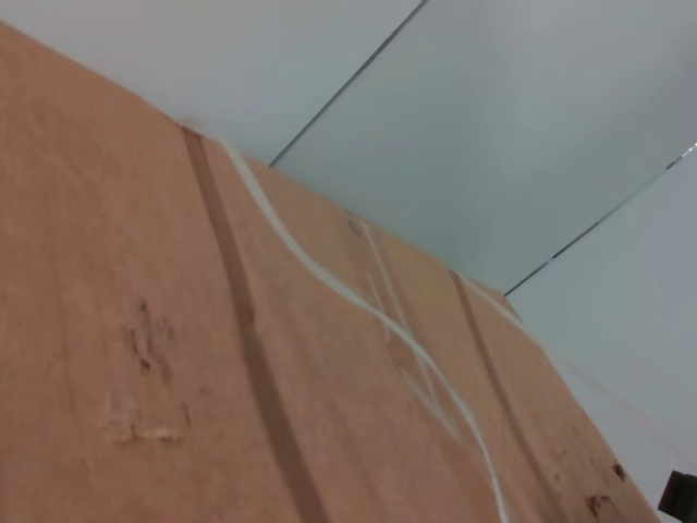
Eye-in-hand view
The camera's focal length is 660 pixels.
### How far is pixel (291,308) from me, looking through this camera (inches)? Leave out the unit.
10.5

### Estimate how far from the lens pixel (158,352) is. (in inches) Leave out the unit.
7.4

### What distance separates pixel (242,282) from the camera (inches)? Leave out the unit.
9.9

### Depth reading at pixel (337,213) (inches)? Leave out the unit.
15.5

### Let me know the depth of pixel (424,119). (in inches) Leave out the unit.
26.4

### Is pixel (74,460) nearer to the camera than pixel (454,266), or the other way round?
pixel (74,460)

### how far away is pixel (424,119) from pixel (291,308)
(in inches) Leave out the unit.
17.7

